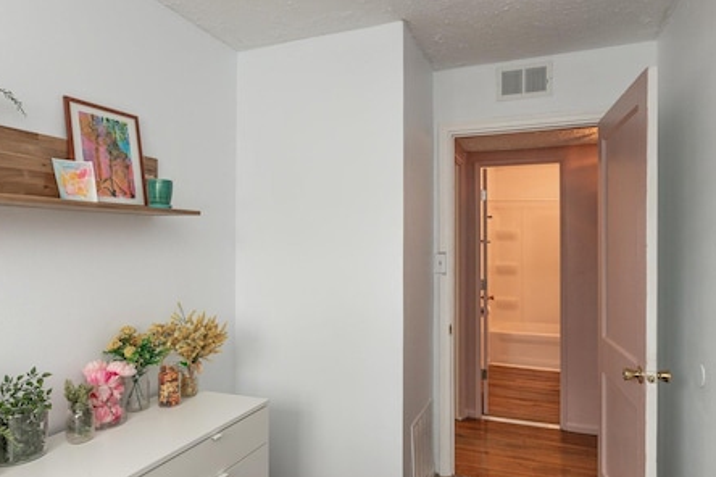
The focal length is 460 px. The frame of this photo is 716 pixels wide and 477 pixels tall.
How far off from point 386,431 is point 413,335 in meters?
0.48

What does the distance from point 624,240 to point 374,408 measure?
55.0 inches

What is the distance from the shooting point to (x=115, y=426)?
164 centimetres

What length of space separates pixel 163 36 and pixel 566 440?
360 centimetres

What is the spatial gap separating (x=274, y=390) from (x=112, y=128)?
151 cm

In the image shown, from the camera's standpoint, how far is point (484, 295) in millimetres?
3987

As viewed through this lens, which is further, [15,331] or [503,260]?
[503,260]

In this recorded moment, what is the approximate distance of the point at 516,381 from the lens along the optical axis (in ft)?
15.8

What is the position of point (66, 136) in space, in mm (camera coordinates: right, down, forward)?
(-1045, -367, 1690)

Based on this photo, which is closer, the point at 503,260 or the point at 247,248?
the point at 247,248

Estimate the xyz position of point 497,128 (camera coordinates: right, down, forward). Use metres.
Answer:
(0.83, -0.65, 2.75)

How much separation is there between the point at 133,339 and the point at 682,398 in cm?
230

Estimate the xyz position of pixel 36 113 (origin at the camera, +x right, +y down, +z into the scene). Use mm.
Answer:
(-1095, -425, 1602)

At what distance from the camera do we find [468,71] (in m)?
2.83

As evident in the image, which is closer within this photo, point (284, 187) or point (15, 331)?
point (15, 331)

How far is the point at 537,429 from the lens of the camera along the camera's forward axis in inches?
141

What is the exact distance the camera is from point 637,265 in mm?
1867

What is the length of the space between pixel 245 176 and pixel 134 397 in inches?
49.4

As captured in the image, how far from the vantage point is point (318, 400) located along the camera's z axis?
240 cm

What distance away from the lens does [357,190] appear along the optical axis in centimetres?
232

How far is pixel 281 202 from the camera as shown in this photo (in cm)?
249

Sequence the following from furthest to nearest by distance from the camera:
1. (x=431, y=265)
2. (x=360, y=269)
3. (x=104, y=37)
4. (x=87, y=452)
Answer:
(x=431, y=265), (x=360, y=269), (x=104, y=37), (x=87, y=452)

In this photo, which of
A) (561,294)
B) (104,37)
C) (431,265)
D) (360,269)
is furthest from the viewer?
(561,294)
